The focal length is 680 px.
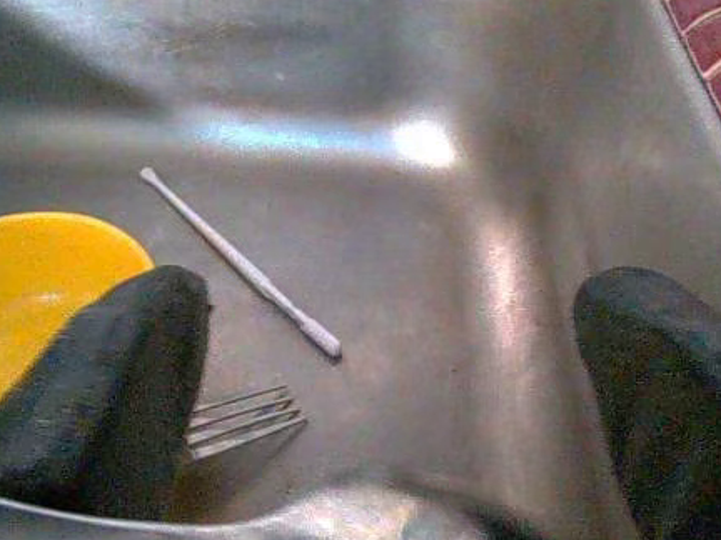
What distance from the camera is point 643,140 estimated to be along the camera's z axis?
177mm

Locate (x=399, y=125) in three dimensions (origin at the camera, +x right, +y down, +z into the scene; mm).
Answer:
(18, -66, 307)

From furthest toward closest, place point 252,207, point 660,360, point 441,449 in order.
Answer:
point 252,207 > point 441,449 > point 660,360

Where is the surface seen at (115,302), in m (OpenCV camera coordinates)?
(-0.029, 0.004, 0.079)

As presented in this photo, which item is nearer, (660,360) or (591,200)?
(660,360)

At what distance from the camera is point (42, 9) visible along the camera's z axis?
0.945 ft

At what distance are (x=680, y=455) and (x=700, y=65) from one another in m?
0.122

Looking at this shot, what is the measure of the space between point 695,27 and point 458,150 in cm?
13.2

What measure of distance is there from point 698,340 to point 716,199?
83 mm

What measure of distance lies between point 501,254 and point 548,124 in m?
0.056

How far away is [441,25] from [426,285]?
107mm

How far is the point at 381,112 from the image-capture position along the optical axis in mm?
308

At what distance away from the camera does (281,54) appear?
297 millimetres

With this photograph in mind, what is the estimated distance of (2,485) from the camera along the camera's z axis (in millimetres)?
56

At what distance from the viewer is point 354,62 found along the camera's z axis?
11.64 inches

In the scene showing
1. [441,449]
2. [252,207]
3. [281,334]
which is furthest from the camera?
[252,207]

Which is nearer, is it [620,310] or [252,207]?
[620,310]

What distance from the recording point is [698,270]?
14.9 centimetres

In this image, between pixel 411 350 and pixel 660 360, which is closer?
pixel 660 360

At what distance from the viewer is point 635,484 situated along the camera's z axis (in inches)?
3.38

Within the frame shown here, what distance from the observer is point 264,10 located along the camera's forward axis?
28.2 centimetres

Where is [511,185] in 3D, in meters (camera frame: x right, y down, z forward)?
(0.062, -0.035, 0.276)
